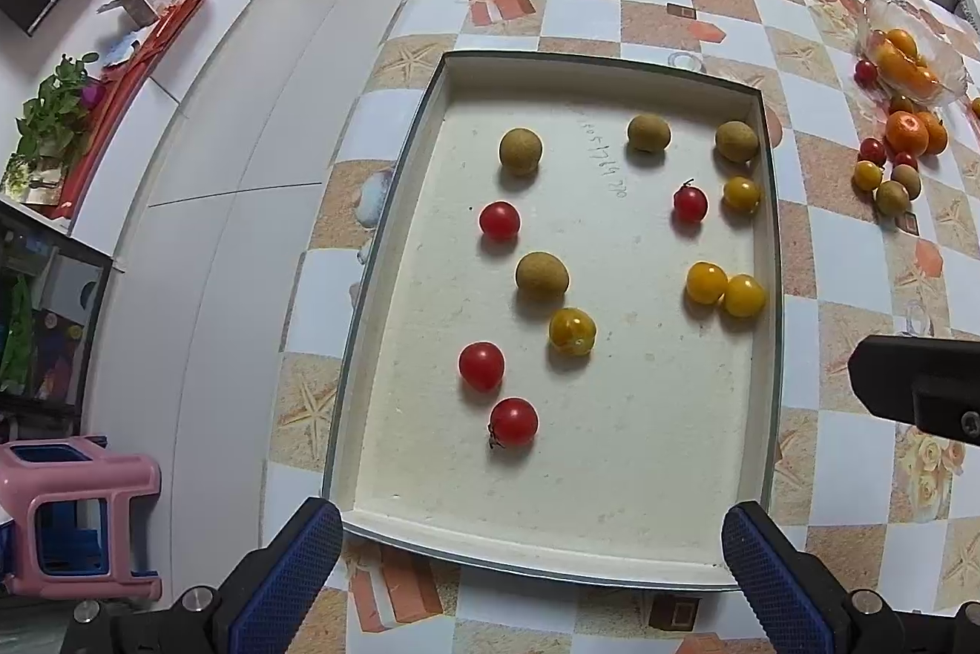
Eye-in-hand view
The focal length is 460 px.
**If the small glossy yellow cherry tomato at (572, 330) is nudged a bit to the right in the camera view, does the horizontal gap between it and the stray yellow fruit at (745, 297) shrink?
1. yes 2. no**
1. yes

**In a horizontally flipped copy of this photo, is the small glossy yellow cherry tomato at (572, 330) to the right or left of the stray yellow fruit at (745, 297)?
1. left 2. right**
2. right

